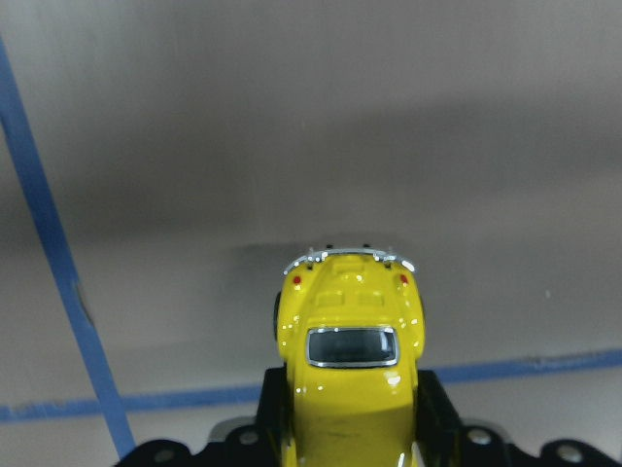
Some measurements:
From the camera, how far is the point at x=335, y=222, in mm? Roughly 173 millimetres.
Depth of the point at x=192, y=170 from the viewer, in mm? Its depth is about 165 millimetres.
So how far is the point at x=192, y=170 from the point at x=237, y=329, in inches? Straight line: 2.7 inches.
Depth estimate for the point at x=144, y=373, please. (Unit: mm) Close to 198 millimetres.
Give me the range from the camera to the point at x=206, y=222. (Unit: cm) It's about 17.3 centimetres away.
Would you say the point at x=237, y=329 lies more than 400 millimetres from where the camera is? No.
